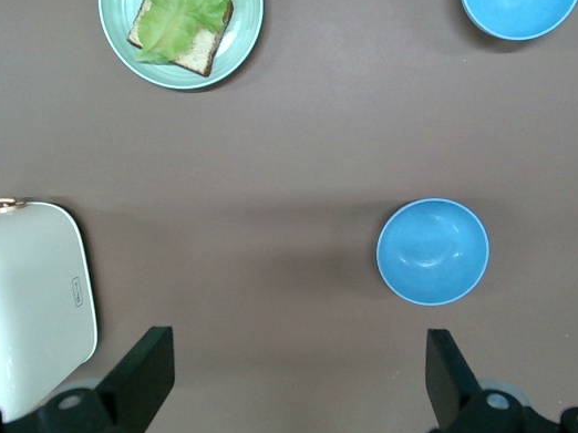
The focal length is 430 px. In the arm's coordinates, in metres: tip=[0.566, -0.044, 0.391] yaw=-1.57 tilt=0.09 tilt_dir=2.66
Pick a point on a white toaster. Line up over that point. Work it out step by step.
White toaster: pixel (33, 318)
Going straight down, the gripper lands at: (333, 173)
Error right in the picture ≈ -0.329 m
Error up in the picture ≈ -0.136 m
Picture right, in the arm's axes = (cos(yaw), sin(yaw)) = (cos(-1.57), sin(-1.57)) = (0.001, -1.000)
Picture up, in the arm's axes = (-sin(yaw), cos(yaw)) = (1.000, 0.001)
Move = error right × picture right + error up × picture up = -0.329 × (0.001, -1.000) + (-0.136) × (1.000, 0.001) = (-0.136, 0.329) m
New position = tip + move = (0.566, -0.044) + (-0.136, 0.329) = (0.430, 0.285) m
Length of the move = √((-0.136)² + 0.329²) = 0.356 m
Lined up before the move (within 0.02 m)? 0.356 ≥ 0.02, so no
